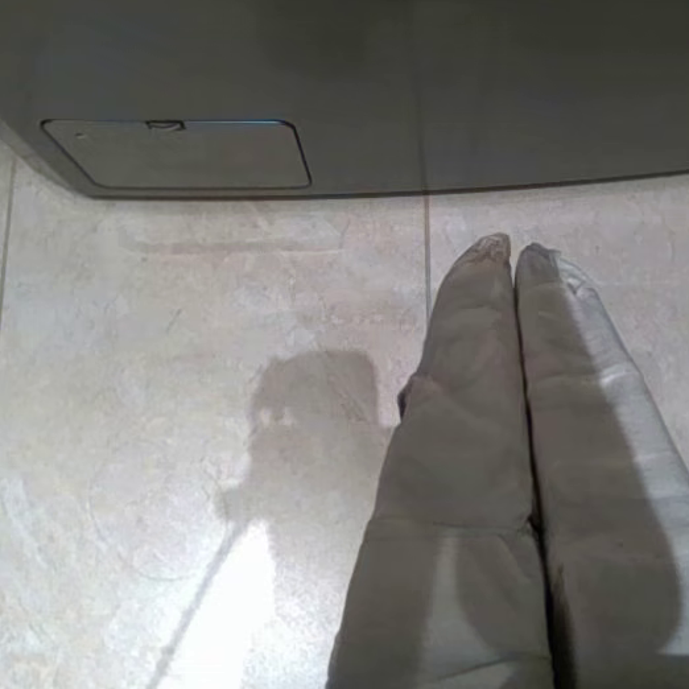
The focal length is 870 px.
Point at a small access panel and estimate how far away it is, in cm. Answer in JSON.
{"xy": [177, 155], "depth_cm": 59.6}
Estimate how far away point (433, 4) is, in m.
0.43
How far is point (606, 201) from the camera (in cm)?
70.6
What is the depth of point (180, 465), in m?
0.65
